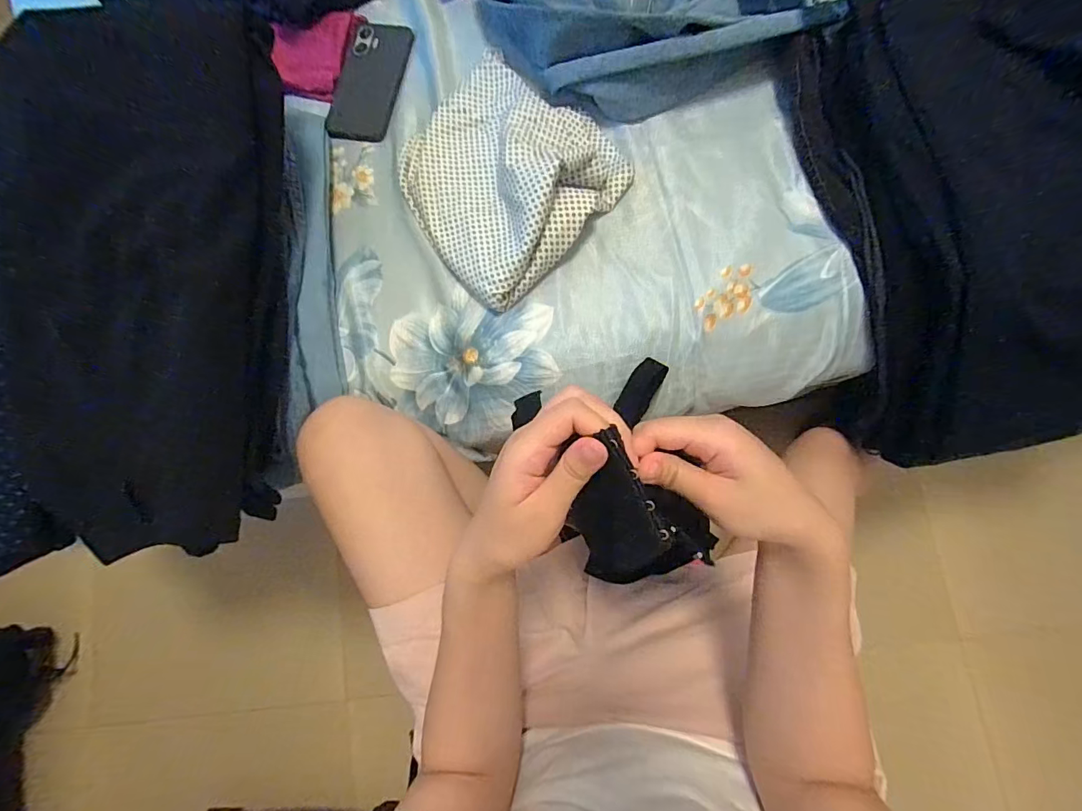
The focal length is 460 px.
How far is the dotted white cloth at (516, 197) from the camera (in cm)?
51.5
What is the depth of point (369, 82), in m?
0.59
